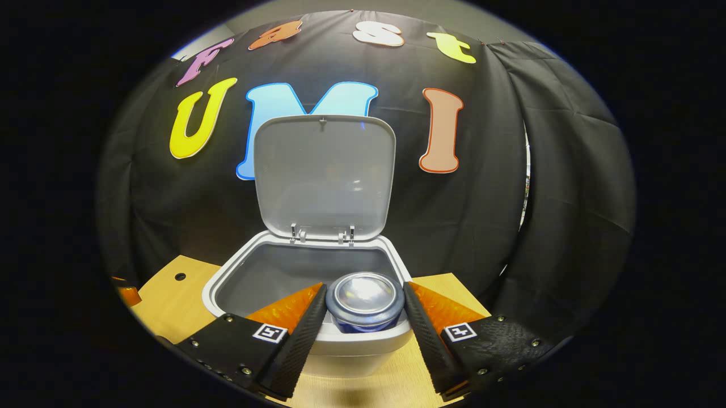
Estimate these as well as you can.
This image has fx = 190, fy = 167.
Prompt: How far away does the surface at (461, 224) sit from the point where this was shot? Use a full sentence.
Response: Looking through the camera, the surface at (461, 224) is about 21.2 inches away.

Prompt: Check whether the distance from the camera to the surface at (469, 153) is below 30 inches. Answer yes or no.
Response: yes

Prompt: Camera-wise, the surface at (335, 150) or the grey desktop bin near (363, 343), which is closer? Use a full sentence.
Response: In the depth comparison of the surface at (335, 150) and the grey desktop bin near (363, 343), the closer one is the grey desktop bin near (363, 343).

